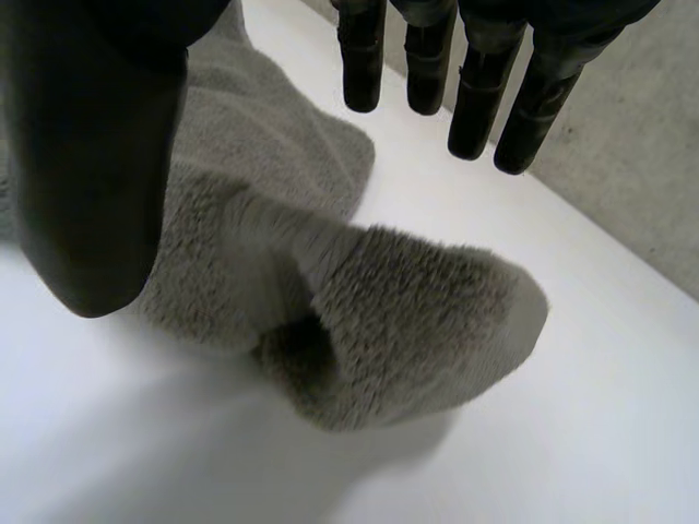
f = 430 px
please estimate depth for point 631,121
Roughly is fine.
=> 547mm
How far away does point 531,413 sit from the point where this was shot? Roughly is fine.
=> 248mm
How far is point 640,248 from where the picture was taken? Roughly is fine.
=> 581mm
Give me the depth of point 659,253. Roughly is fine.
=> 570mm
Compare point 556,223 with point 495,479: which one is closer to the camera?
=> Point 495,479
